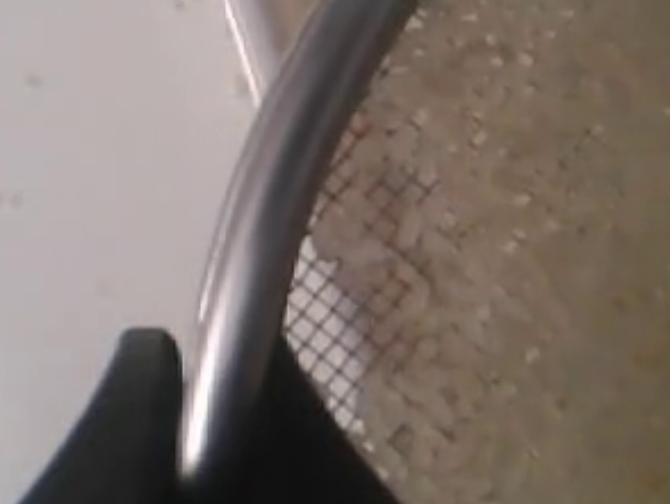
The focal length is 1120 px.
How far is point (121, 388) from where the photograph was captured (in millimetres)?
101

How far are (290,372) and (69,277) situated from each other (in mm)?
113

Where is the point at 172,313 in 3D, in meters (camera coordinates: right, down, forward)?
(-0.031, 0.012, 0.214)

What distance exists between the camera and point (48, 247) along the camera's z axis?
8.23 inches

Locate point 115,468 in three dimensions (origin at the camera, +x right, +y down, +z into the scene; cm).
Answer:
(-1.7, 1.7, 8.9)

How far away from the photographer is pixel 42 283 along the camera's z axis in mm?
209

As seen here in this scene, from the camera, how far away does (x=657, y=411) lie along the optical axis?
154 millimetres

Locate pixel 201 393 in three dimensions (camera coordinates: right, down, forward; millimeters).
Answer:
(-11, 12, 95)

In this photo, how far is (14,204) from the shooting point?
20.7 centimetres

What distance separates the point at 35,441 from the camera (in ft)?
0.69

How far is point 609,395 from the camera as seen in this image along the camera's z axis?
152mm

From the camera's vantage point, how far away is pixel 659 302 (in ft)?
0.50

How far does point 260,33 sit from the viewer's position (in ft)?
0.69
